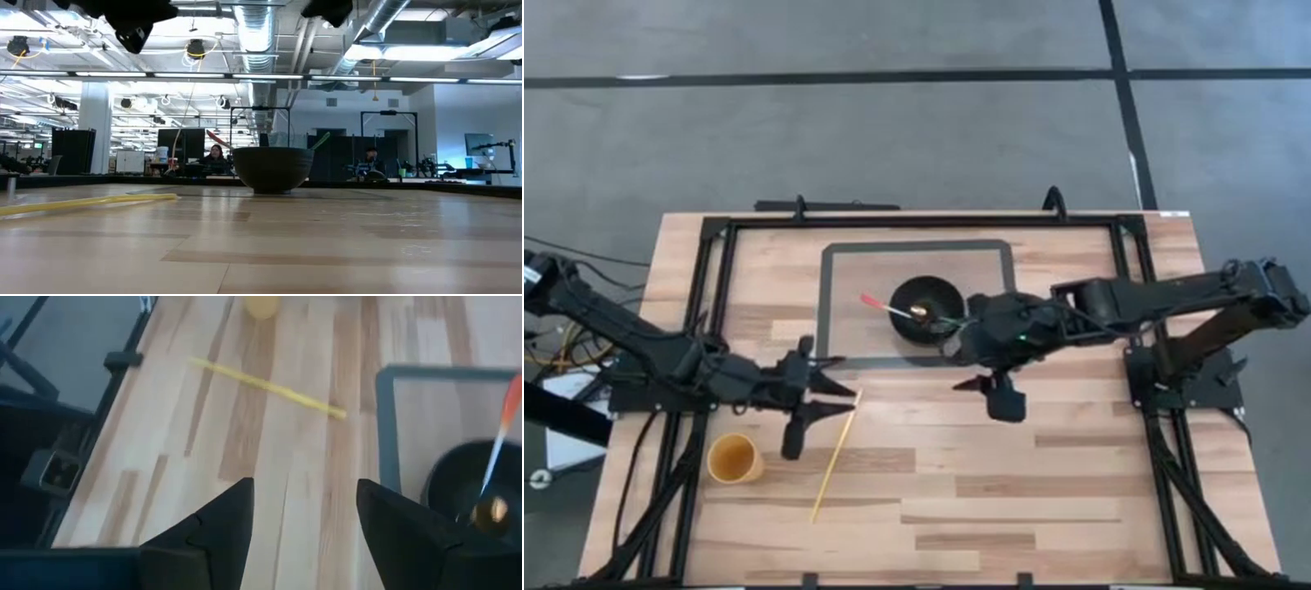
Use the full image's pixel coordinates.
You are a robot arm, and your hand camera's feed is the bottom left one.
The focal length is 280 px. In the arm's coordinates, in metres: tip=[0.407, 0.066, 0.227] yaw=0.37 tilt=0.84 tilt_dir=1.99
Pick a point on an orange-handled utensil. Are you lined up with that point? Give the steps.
Orange-handled utensil: pixel (504, 432)
Going straight down, the gripper lands at: (301, 554)
Error right in the picture ≈ 0.200 m
Error up in the picture ≈ 0.100 m
Picture right, in the arm's axes = (cos(yaw), sin(yaw)) = (cos(0.37), sin(0.37)) = (0.932, 0.362)
Picture up, in the arm's axes = (-sin(yaw), cos(yaw)) = (-0.362, 0.932)
Move = error right · picture right + error up · picture up = 0.200 · (0.932, 0.362) + 0.100 · (-0.362, 0.932) = (0.150, 0.166) m
Target = tip + move = (0.407, 0.066) + (0.150, 0.166) = (0.557, 0.232) m
Distance to move = √(0.150² + 0.166²) = 0.224 m
Lined up (within 0.02 m)? 0.224 ≥ 0.02, so no
